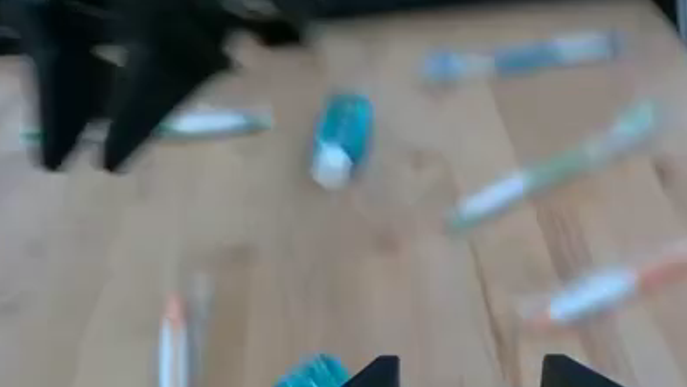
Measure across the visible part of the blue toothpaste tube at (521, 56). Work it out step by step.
Physical size ≈ 17.7 cm
Endpoints: (423, 70), (617, 44)
Apparent size = √((617 − 423)² + (70 − 44)²) = 196 px
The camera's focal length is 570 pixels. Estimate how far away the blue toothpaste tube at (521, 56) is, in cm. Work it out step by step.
Distance = focal length × physical size ÷ apparent size = 570 × 17.7 ÷ 196 = 51.5 cm
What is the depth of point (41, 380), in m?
0.311
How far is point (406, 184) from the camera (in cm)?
40.0
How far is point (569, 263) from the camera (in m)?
0.348
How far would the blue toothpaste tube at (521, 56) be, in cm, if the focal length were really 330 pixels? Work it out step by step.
Distance = focal length × physical size ÷ apparent size = 330 × 17.7 ÷ 196 = 29.8 cm
